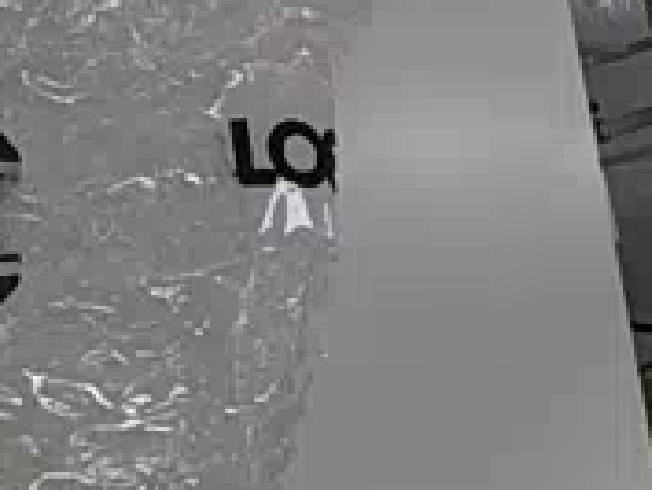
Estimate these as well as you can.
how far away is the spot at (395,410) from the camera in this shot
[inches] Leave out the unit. 13.1
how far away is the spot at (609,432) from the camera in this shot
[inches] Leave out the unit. 17.4
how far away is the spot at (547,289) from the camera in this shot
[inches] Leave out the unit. 16.8
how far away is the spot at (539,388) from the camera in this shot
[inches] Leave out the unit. 16.0
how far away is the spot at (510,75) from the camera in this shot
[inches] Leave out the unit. 17.3
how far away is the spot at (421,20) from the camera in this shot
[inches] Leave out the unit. 15.4
